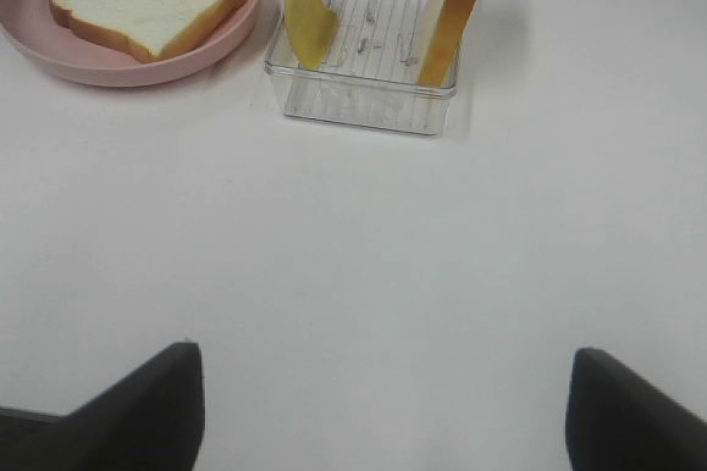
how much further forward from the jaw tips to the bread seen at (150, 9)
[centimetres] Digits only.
39.9
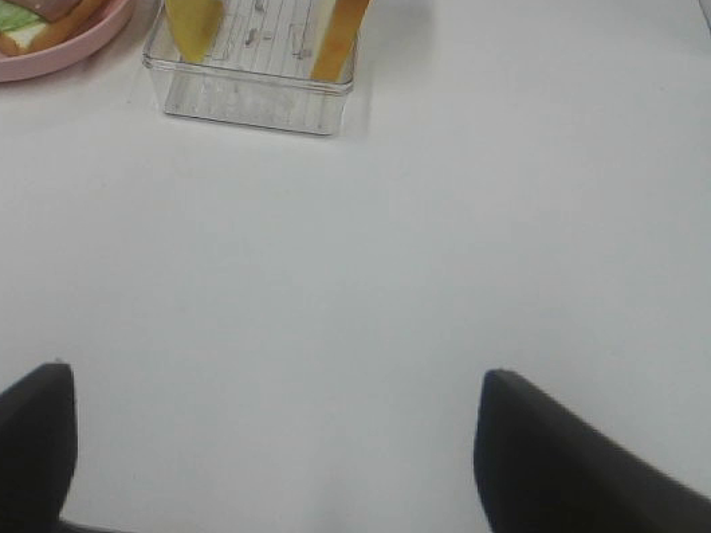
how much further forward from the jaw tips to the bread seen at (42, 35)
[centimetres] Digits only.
37.7
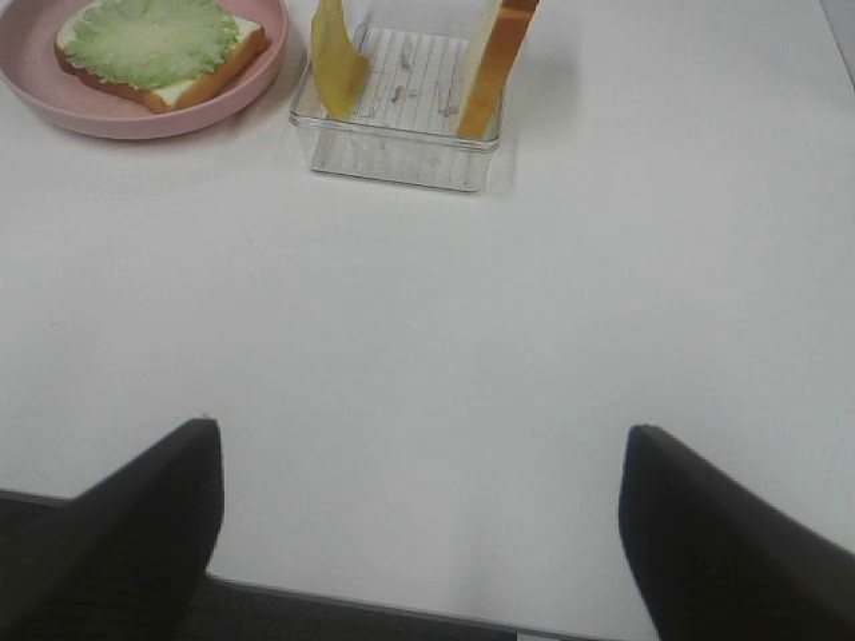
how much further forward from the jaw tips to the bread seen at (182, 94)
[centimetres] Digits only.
37.4
